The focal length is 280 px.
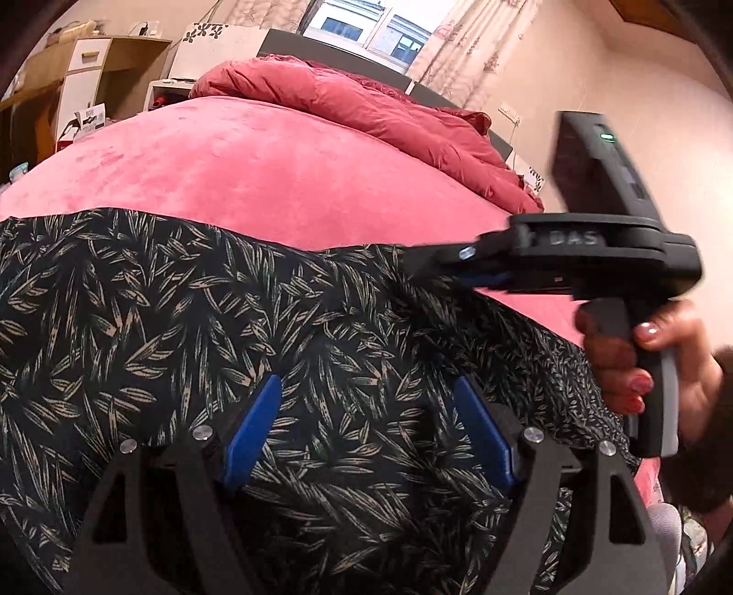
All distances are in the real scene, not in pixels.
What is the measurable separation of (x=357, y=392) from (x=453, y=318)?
3.79 inches

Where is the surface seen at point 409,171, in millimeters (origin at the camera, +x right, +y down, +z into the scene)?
(110, -339, 634)

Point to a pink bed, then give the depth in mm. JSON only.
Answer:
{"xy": [284, 174], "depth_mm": 275}

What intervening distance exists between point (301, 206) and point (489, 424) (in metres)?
0.224

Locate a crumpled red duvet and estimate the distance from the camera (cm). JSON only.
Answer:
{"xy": [366, 100], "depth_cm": 84.1}

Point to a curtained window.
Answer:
[366,23]

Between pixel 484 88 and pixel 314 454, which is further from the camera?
pixel 484 88

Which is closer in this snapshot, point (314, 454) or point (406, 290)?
point (314, 454)

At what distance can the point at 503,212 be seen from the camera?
1066 millimetres

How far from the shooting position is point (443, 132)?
3.971 ft

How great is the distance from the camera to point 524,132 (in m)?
1.729

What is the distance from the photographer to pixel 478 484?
0.119 meters

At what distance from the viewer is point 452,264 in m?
0.159

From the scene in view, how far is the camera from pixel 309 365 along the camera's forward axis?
13.2cm

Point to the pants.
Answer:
(183, 320)

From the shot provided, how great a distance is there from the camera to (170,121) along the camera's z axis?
0.296 meters

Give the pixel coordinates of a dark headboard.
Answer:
[320, 46]

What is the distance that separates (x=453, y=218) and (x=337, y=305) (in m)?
0.384

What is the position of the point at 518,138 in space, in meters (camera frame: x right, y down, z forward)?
(1.255, -1.396, 1.759)

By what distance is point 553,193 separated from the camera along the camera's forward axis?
1881 mm

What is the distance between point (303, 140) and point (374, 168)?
0.142 metres

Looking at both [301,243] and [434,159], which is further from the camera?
[434,159]
